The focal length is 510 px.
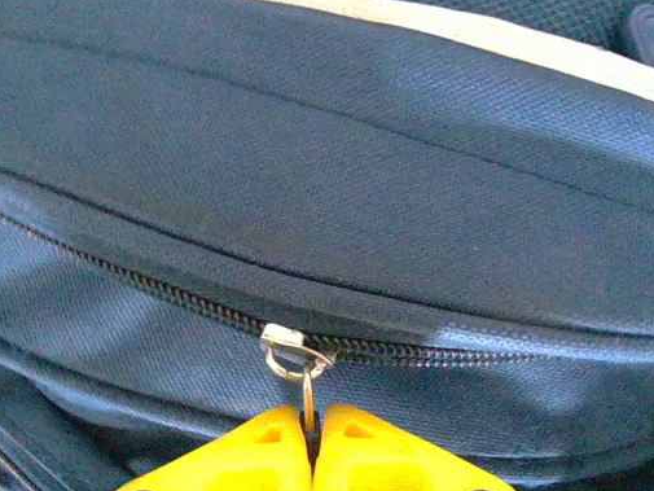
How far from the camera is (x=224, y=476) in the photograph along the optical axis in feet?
0.23

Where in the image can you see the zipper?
(161, 289)

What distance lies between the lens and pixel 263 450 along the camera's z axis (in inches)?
2.94

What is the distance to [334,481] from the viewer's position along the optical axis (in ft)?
0.22

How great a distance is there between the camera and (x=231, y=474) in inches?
2.78

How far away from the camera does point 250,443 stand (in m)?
0.08

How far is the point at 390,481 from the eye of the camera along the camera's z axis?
7.3 cm

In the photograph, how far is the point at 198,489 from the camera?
2.58 inches
